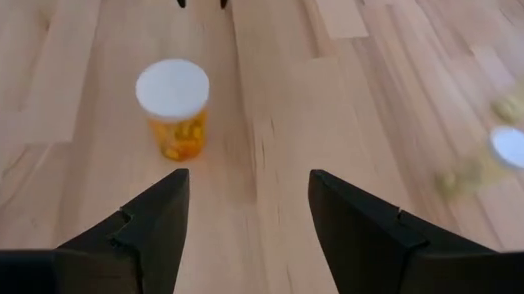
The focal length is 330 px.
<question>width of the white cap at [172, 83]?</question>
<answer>~4.4 cm</answer>
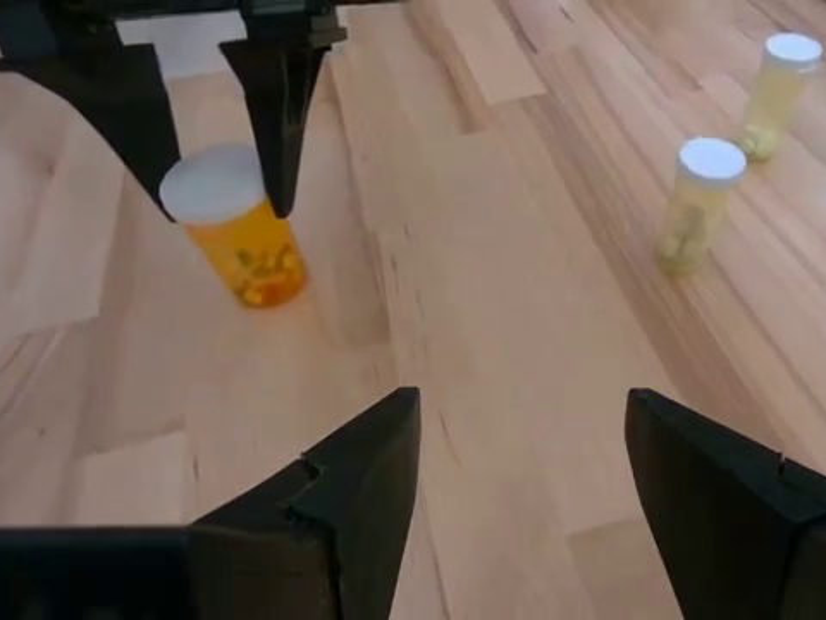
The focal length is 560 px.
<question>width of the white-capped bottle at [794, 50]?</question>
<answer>~2.2 cm</answer>
